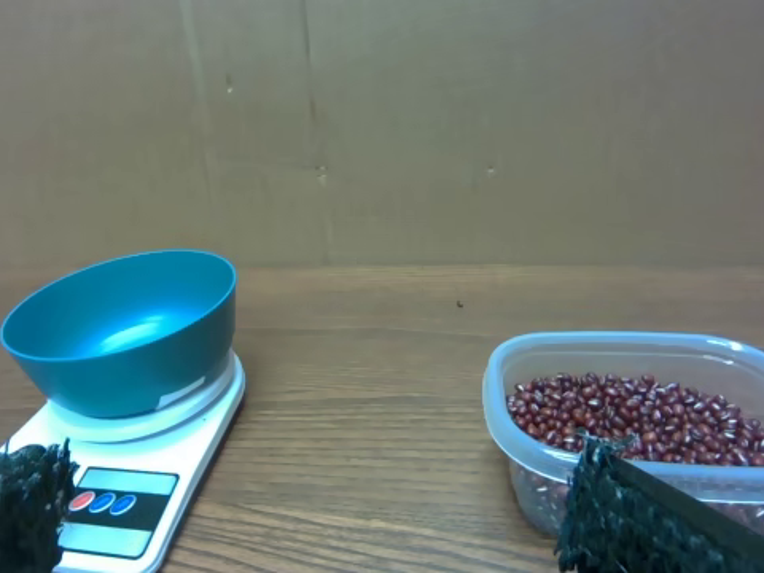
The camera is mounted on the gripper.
Operator: Distance between end-effector fingertips and the white scale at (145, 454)? [cm]
Robot: 28.3 cm.
Operator: Forward gap along the approach axis between gripper tips and the blue bowl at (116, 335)? [cm]
Robot: 31.0 cm.
Operator: Looking at the image, how far left or right of the fingertips is the blue bowl? [cm]
Robot: 17.9 cm left.
